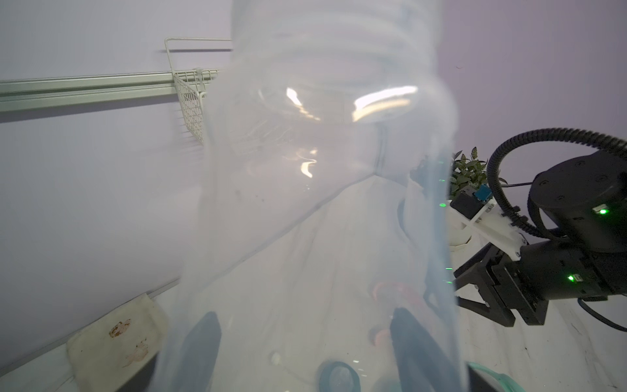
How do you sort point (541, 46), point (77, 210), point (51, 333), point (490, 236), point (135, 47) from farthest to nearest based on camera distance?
point (541, 46) → point (51, 333) → point (77, 210) → point (135, 47) → point (490, 236)

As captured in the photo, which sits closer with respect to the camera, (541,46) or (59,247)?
(59,247)

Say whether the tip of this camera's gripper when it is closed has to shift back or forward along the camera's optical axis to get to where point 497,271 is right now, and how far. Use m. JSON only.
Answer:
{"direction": "forward", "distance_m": 0.152}

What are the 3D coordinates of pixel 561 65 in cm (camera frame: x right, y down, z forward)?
(58.2, -27.5, 50.6)

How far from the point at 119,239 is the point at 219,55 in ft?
1.235

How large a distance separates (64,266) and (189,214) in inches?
8.23

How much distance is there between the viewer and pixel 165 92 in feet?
1.171

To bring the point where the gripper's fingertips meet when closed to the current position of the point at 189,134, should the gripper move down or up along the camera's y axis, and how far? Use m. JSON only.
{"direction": "up", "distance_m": 0.156}

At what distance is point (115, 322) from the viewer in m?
0.422

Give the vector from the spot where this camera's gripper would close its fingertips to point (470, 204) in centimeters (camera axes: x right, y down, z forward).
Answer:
(21.4, -3.6, 19.5)

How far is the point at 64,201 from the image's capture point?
354mm

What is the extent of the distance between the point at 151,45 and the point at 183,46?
1.75 inches

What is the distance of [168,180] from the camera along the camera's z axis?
437 millimetres

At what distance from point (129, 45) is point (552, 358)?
2.730 ft

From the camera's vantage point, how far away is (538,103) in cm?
55.1

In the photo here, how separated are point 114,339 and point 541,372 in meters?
0.741

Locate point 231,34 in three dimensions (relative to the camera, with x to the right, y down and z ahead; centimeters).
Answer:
(-13.7, -26.5, 39.4)

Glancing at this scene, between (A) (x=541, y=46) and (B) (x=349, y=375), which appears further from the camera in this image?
(A) (x=541, y=46)

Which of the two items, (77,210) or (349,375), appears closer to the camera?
(349,375)

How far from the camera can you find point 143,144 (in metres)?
0.389

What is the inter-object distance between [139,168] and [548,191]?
22.35 inches

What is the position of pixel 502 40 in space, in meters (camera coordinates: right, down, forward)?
(0.486, -0.355, 0.549)

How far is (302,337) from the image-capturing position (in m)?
0.189

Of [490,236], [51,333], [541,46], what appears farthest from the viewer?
[541,46]

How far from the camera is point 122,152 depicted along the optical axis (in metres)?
0.375

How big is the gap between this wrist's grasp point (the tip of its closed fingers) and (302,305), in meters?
0.130

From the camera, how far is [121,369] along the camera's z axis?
36.2cm
